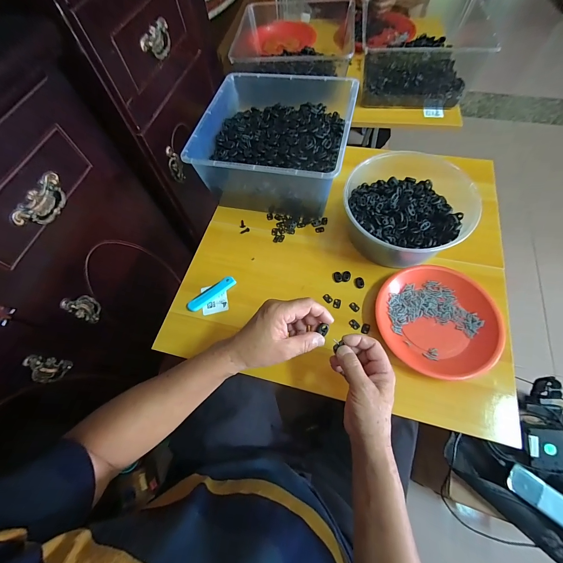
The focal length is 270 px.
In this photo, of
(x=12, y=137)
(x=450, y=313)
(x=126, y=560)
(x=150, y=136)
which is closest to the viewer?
(x=126, y=560)

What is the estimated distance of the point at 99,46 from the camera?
15.62 inches

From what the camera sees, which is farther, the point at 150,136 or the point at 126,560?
the point at 150,136

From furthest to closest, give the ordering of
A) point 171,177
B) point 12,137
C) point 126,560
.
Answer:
point 171,177, point 12,137, point 126,560

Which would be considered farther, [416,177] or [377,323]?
[416,177]

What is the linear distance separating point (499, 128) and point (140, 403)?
2.008 meters

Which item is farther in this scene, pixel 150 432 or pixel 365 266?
pixel 365 266

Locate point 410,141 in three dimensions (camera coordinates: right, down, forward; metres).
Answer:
(0.790, -0.856, 1.680)

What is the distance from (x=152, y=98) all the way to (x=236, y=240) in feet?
1.002

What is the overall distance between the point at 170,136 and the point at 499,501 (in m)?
1.016

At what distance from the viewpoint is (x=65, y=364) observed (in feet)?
1.613

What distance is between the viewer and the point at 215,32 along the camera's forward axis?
1116 millimetres

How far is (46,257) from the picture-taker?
41.6 centimetres

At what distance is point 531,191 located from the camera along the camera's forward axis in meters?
1.454

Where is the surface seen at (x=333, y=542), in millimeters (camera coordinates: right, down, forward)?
(65, 324, 340)

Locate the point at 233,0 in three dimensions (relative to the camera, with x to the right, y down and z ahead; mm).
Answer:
(-196, -1144, 1117)

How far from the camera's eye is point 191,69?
61.7 centimetres

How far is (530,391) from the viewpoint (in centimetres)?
64.8

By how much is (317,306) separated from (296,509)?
25.5 centimetres

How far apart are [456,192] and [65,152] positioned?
0.661 meters

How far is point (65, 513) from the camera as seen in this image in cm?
25.3

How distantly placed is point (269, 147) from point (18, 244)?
1.488 ft

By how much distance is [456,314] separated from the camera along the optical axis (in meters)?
0.475
